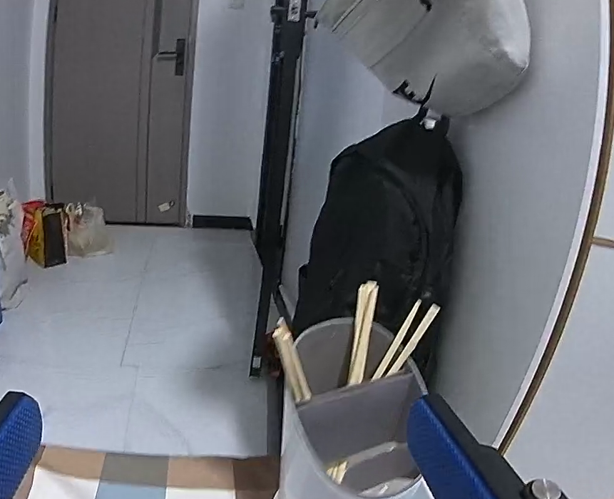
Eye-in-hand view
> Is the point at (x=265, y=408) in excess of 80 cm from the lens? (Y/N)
Y
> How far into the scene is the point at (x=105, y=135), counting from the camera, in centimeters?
Roughly 223.5 cm.
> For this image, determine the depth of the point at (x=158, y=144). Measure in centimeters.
Roughly 232.8 cm from the viewpoint.
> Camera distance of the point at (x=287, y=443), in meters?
0.285 m.
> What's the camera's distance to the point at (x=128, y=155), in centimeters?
Estimated at 230.7 cm.
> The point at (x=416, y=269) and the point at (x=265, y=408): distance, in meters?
I get 0.749 m.
